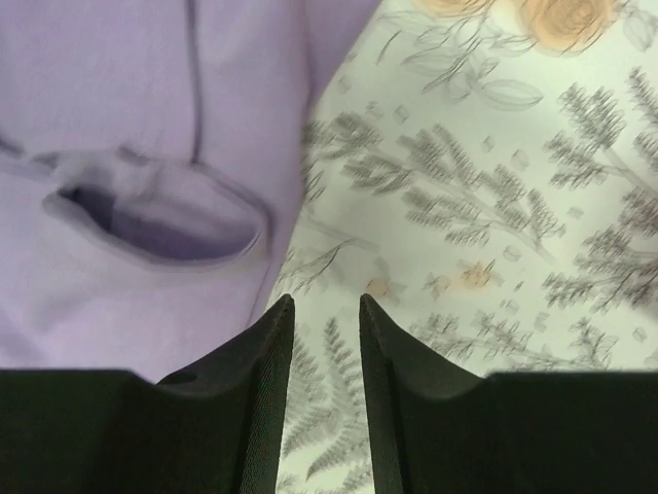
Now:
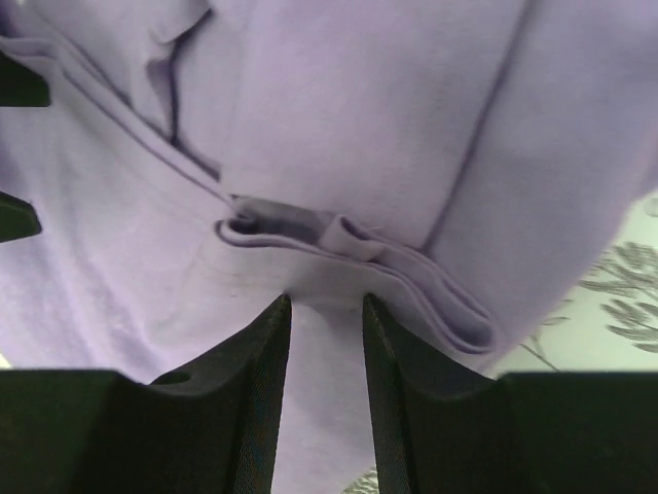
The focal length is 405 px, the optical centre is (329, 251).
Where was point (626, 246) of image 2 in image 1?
[342, 116]
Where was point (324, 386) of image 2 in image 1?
[174, 310]
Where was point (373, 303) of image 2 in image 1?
on the gripper
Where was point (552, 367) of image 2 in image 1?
[333, 231]
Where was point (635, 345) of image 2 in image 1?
[376, 191]
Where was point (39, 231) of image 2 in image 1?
out of view
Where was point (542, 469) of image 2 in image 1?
on the gripper
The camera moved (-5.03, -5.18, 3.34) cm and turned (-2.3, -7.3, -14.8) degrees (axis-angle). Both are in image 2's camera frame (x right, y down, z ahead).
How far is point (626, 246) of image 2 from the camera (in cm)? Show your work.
Match in image 1: (342, 116)
Lens distortion: small
Corrected for the turn = (342, 116) rotated by (2.3, 7.3, 14.8) degrees = (432, 110)
Shift in x = 432 − 626 = -194 px
Pixels from centre = 432 − 329 = 103 px
Depth = (focal length × move right − pixels from centre × move ahead) ÷ shift = (405 × (-5.03) − 103 × 3.34) ÷ (-194) = (-2037.15 − 344.02) ÷ (-194) = -2381.17 ÷ (-194) = 12.3 cm
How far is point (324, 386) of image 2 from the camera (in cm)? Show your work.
Match in image 1: (174, 310)
Lens distortion: small
Corrected for the turn = (174, 310) rotated by (2.3, 7.3, 14.8) degrees = (223, 258)
Shift in y = 258 − 386 = -128 px
Pixels from centre = 258 − 251 = 7 px
Depth = (focal length × move down − pixels from centre × move ahead) ÷ shift = (405 × (-5.18) − 7 × 3.34) ÷ (-128) = (-2097.9 − 23.38) ÷ (-128) = -2121.28 ÷ (-128) = 16.6 cm
